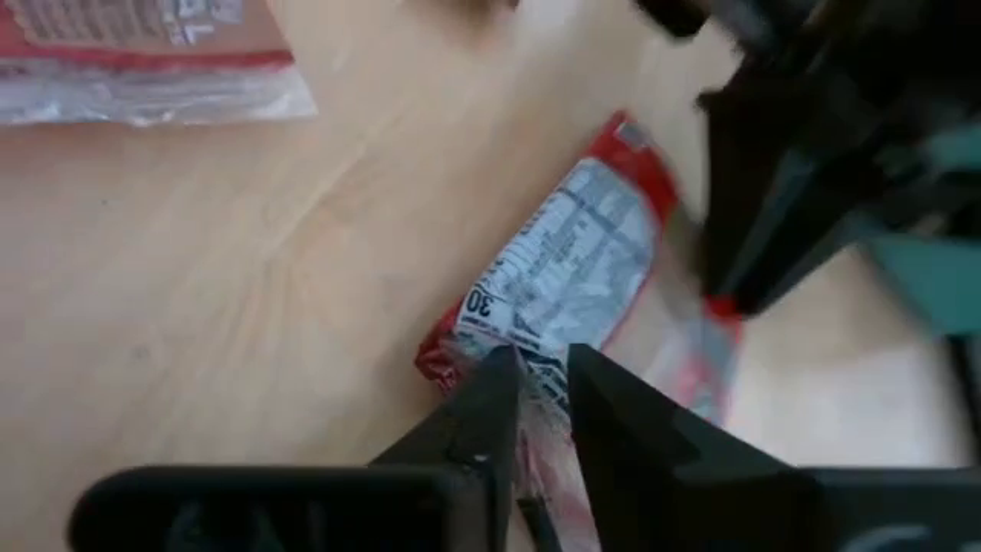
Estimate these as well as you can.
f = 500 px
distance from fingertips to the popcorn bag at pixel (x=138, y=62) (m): 0.101
